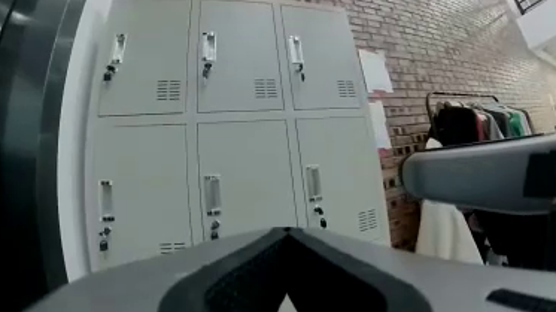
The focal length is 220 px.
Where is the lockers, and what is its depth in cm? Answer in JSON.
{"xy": [209, 136], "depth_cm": 60.2}
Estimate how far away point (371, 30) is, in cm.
146.1
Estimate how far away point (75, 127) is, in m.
0.475
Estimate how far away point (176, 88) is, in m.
0.606
